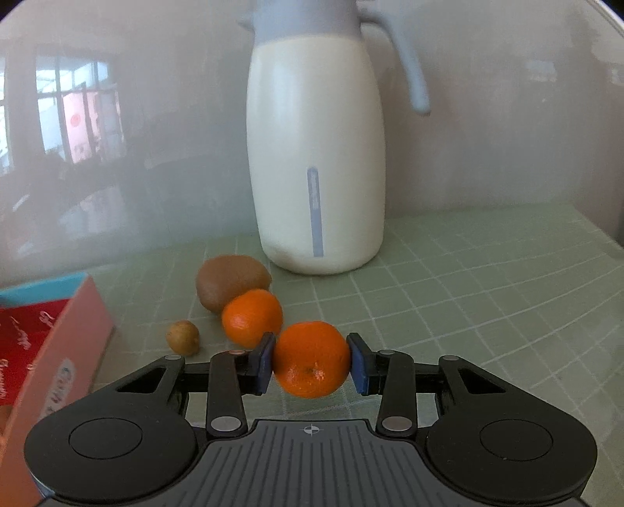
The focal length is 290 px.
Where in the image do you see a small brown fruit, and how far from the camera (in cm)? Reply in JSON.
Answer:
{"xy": [183, 337], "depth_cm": 18.2}

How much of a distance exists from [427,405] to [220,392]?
124 mm

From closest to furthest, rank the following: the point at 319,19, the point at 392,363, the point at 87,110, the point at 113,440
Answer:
the point at 113,440, the point at 392,363, the point at 319,19, the point at 87,110

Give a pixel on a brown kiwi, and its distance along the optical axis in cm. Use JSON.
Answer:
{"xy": [230, 282], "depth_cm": 21.2}

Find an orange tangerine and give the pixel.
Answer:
(311,353)

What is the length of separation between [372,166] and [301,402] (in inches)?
7.42

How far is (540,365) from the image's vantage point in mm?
152

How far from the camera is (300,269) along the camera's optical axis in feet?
0.868

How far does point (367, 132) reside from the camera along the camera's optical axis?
0.216m

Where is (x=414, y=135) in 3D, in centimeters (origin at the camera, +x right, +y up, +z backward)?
(13.2, 17.3, -33.1)

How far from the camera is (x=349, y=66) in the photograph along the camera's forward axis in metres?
0.186

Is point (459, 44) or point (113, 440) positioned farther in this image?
point (459, 44)

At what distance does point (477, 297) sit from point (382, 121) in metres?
0.174

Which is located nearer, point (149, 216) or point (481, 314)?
point (481, 314)

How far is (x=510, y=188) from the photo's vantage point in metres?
0.383

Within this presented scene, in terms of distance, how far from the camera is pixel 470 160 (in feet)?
1.163

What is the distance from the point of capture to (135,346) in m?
0.202

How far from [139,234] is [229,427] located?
36.9 centimetres

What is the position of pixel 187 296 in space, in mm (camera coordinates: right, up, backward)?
(-117, -25, -255)

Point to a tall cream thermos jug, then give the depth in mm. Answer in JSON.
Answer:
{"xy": [316, 156], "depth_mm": 210}

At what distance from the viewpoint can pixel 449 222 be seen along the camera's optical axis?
345 millimetres
